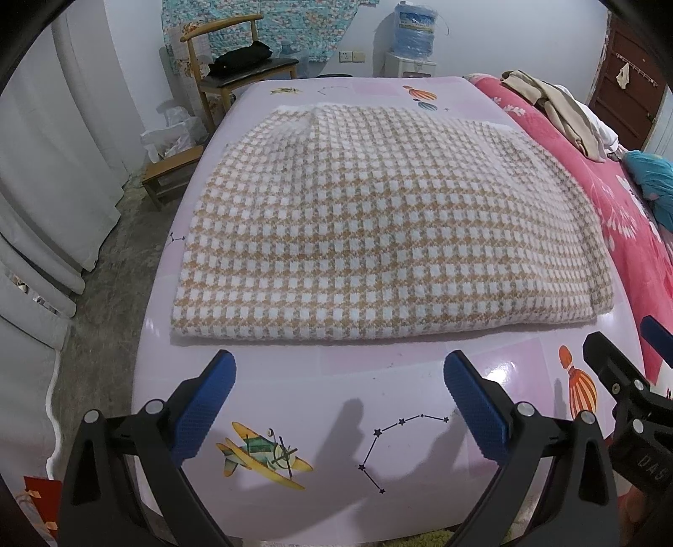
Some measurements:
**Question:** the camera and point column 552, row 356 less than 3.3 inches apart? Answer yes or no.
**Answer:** no

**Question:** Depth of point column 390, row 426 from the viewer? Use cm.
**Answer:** 15.5 centimetres

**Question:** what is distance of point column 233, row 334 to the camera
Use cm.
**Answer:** 17.6 centimetres

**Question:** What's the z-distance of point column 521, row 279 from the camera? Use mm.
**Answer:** 162 millimetres

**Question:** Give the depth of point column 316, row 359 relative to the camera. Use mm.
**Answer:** 180 millimetres

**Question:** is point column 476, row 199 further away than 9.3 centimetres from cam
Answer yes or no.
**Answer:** yes

